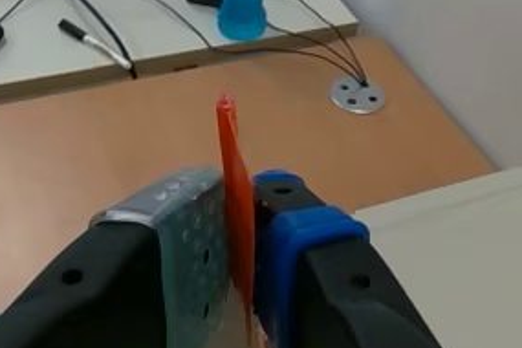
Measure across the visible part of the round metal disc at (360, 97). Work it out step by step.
Physical size: about 7.3 cm
Edge pixels: (330, 88), (383, 104)
Apparent size = sqrt((383 - 330)^2 + (104 - 88)^2) = 55 px
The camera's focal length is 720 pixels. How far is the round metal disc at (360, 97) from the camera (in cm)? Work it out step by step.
Depth = focal length * physical size / apparent size = 720 * 7.3 / 55 = 95.6 cm
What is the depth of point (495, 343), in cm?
45.4
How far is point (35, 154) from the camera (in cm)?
82.0
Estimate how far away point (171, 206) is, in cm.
11.0
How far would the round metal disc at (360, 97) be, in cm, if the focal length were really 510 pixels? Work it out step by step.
Depth = focal length * physical size / apparent size = 510 * 7.3 / 55 = 67.7 cm
